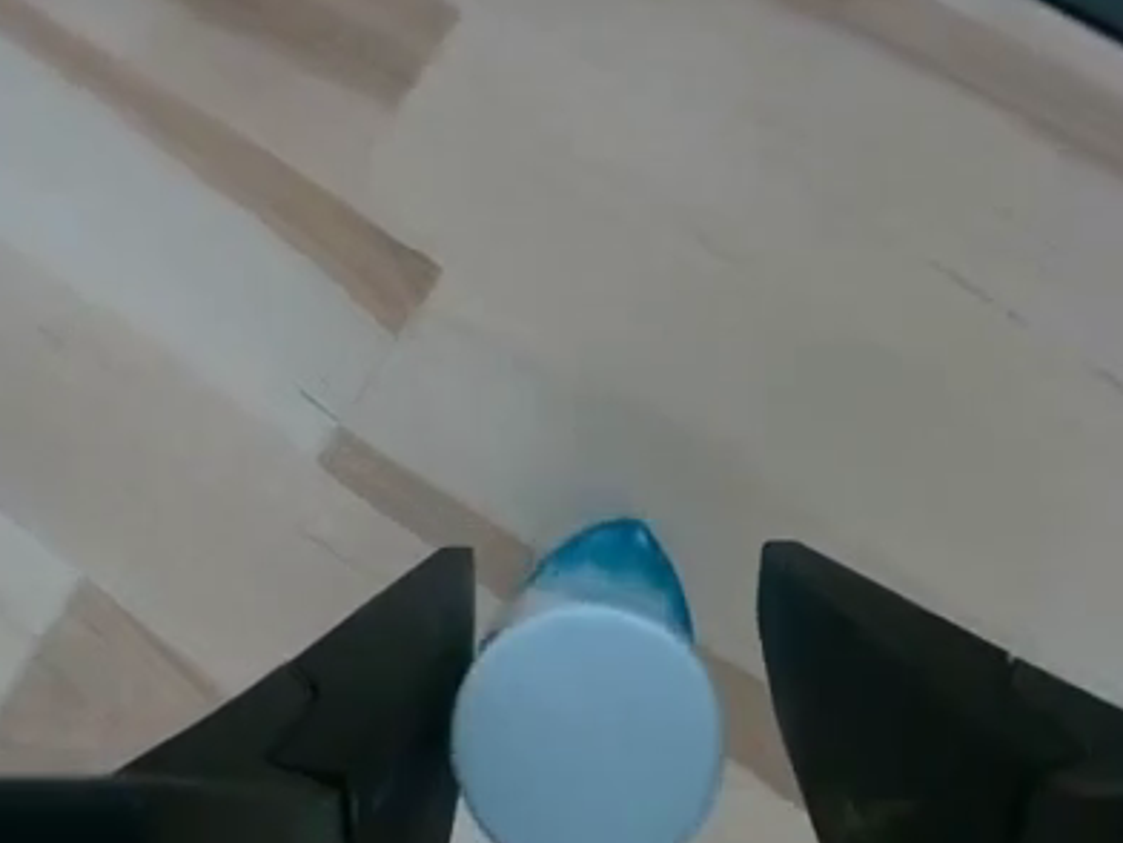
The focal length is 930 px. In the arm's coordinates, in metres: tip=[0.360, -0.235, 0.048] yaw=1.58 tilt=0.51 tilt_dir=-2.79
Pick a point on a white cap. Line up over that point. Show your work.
White cap: pixel (588, 709)
Going straight down, the gripper lands at: (627, 569)
Offset right in the picture ≈ 0.000 m
Offset up in the picture ≈ -0.010 m
Picture right, in the arm's axes = (cos(yaw), sin(yaw)) = (cos(1.58), sin(1.58)) = (-0.009, 1.000)
Picture up, in the arm's axes = (-sin(yaw), cos(yaw)) = (-1.000, -0.009)
Move = offset right * picture right + offset up * picture up = 0.000 * (-0.009, 1.000) + (-0.010) * (-1.000, -0.009) = (0.010, 0.000) m
Target = tip + move = (0.360, -0.235) + (0.010, 0.000) = (0.370, -0.235) m
Distance to move = sqrt(0.010^2 + 0.000^2) = 0.010 m
Lined up before moving (within 0.02 m)? 0.010 < 0.02, so yes
